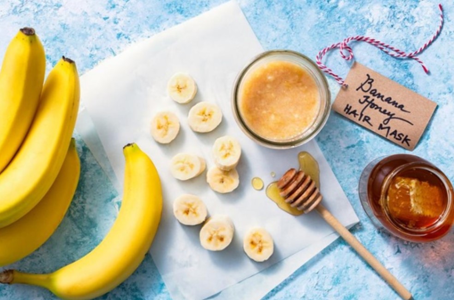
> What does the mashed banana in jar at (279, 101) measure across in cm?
7 cm.
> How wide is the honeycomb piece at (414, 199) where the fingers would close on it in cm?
5 cm.
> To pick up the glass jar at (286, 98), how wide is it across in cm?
8 cm.
